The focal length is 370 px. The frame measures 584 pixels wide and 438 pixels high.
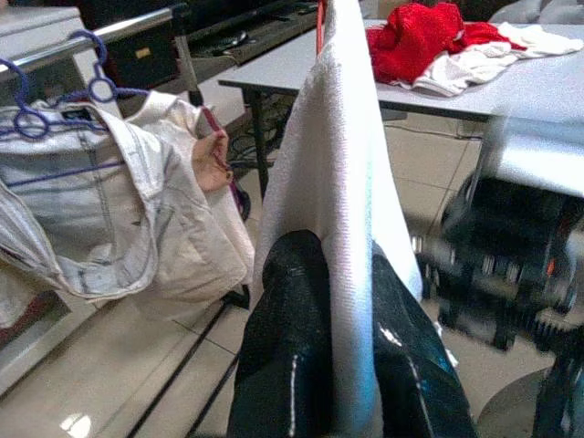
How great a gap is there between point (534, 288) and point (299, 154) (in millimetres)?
127

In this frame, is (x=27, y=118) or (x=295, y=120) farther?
(x=27, y=118)

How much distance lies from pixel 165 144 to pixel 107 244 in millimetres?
259

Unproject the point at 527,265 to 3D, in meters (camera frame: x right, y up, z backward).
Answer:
(0.096, -0.017, -0.151)

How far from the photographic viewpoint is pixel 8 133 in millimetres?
510

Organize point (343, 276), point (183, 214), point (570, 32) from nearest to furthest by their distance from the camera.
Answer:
1. point (343, 276)
2. point (183, 214)
3. point (570, 32)

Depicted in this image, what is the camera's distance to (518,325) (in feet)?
0.54

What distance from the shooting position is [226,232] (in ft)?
2.71

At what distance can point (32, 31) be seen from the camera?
86.2cm

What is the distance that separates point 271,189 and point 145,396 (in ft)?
3.79

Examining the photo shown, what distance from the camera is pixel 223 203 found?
31.50 inches

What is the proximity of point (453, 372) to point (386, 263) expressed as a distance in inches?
0.86

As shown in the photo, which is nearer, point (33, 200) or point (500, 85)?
point (33, 200)

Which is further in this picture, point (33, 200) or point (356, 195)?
point (33, 200)

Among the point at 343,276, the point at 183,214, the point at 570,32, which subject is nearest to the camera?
the point at 343,276

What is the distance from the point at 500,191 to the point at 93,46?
0.64 m

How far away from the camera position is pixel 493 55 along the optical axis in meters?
0.83

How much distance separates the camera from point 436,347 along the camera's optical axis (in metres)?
0.06

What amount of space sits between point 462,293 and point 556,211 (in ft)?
0.17

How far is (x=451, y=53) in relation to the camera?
0.80 meters

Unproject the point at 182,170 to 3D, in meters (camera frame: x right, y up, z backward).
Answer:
(-0.195, 0.092, -0.639)

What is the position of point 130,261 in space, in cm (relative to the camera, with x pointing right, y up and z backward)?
(-28.6, -6.6, -63.9)

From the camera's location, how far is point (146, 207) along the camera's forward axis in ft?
1.84
